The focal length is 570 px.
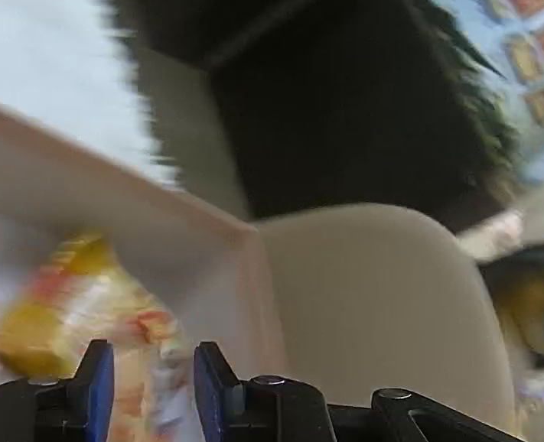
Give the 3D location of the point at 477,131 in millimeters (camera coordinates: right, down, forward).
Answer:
(677, -282, 1774)

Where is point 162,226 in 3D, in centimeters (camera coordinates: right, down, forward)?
(-5.7, 0.3, 29.8)

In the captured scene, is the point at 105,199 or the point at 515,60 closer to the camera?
the point at 105,199

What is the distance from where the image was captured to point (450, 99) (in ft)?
6.03

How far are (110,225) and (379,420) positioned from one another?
219mm

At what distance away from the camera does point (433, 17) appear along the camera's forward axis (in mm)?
1994

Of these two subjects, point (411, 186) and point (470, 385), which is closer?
point (470, 385)

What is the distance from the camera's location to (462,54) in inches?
78.77

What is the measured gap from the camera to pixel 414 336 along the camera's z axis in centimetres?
63.7

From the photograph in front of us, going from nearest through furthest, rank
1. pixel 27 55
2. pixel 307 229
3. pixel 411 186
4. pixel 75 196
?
pixel 75 196 → pixel 27 55 → pixel 307 229 → pixel 411 186

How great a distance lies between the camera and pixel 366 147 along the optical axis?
6.517 ft

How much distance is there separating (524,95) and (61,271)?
2354 mm

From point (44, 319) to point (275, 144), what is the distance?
2.00 meters

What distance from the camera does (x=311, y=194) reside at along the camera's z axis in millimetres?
2083

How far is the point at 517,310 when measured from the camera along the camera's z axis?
5.910 feet

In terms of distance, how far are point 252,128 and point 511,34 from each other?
4.026 ft

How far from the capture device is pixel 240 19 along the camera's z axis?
7.266 feet

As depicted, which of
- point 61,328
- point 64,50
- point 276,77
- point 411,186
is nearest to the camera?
point 61,328

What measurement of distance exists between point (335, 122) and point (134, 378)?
1.89 metres

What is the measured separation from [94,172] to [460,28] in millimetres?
2099

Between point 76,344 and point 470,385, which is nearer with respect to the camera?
point 76,344

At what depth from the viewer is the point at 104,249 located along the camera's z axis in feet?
0.91

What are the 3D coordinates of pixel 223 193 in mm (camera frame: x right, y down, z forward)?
(-183, -105, 2153)
